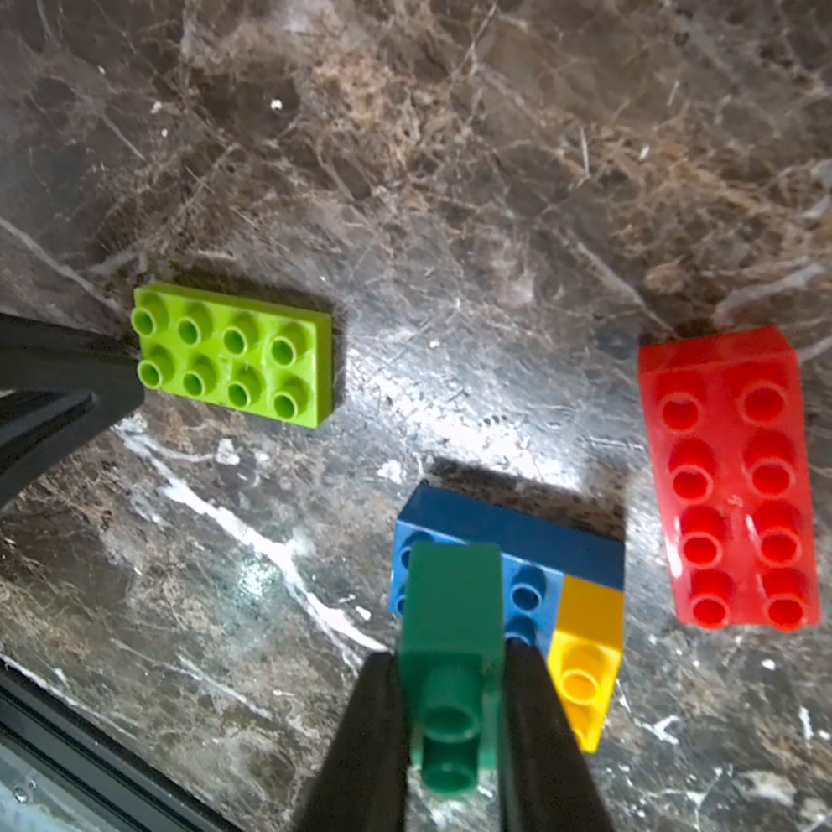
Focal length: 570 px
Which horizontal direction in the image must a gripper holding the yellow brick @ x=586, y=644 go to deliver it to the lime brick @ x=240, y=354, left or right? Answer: Left
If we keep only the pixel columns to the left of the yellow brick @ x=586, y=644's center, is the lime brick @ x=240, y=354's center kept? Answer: Yes
